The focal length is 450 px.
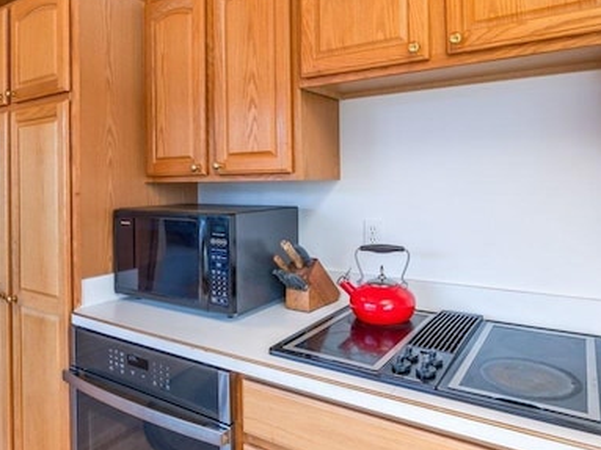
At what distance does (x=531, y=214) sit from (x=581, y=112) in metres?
0.33

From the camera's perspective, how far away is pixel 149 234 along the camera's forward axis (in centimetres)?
163

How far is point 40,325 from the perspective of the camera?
1.72 metres

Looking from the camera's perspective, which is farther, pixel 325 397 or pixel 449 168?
pixel 449 168

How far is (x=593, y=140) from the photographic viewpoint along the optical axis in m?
1.29

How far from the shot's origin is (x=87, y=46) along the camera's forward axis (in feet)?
5.14

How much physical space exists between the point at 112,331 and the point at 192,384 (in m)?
0.39

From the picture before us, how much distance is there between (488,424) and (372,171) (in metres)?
0.98

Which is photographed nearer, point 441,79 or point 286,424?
point 286,424

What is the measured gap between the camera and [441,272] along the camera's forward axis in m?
1.58

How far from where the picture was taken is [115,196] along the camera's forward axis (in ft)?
5.66

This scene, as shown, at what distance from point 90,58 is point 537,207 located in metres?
1.61

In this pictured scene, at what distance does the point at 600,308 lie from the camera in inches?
52.1

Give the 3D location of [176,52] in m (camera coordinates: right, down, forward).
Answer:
(-0.48, -0.67, 1.67)

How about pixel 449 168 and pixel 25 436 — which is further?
pixel 25 436

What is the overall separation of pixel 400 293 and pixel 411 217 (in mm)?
345

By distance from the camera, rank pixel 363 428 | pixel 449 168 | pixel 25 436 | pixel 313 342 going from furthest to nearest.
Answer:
pixel 25 436
pixel 449 168
pixel 313 342
pixel 363 428

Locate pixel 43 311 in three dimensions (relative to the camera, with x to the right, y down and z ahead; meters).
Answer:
(-0.96, 0.31, 1.70)

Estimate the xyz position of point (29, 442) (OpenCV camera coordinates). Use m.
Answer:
(-1.05, 0.83, 1.81)

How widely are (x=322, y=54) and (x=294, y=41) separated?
5.4 inches

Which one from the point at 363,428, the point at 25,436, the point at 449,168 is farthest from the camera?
the point at 25,436

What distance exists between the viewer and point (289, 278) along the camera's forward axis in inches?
62.0

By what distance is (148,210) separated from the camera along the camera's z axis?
1.63m
